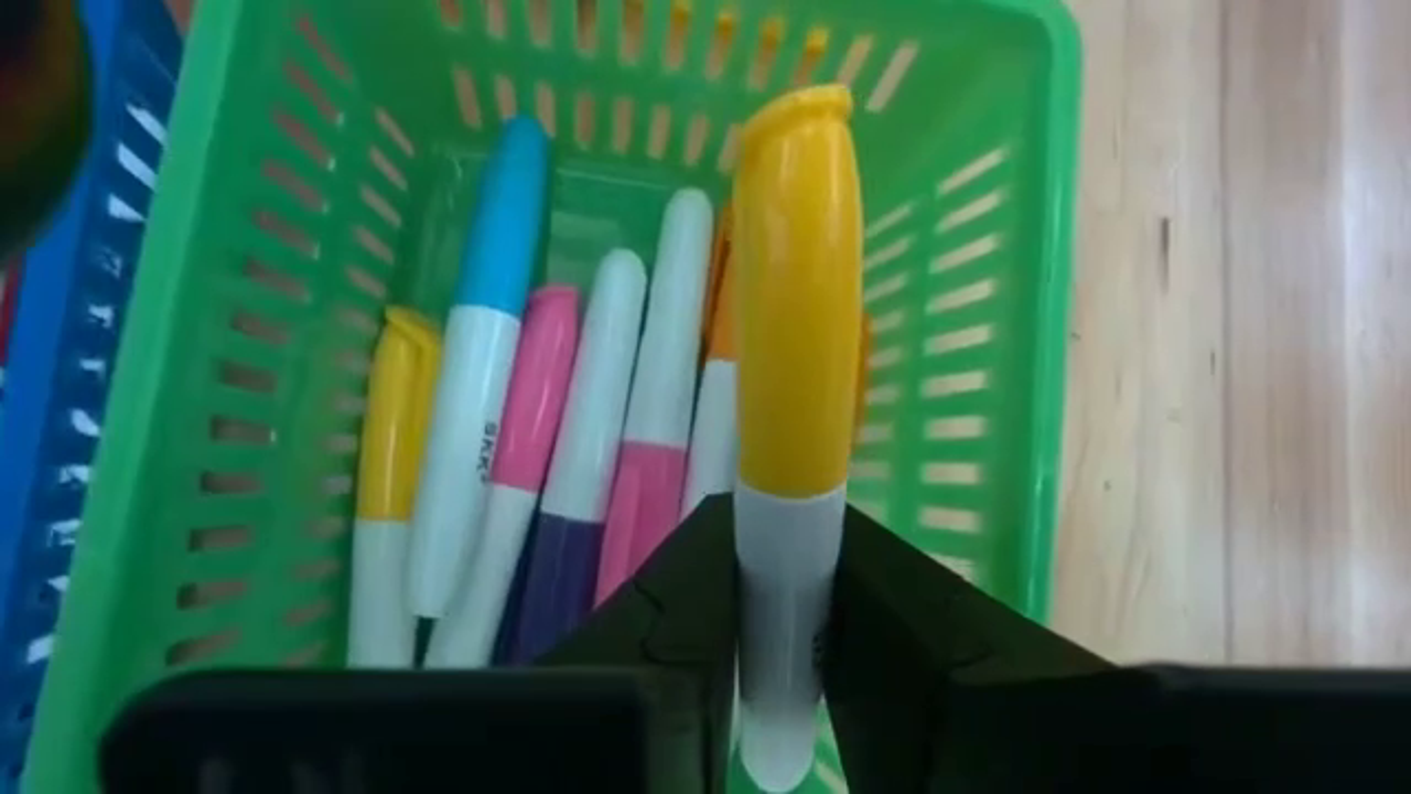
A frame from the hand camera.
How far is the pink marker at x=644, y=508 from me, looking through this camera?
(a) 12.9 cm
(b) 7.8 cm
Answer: a
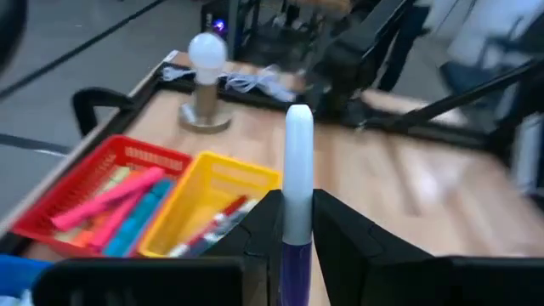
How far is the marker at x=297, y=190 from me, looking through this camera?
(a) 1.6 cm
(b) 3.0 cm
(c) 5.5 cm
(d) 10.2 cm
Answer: d
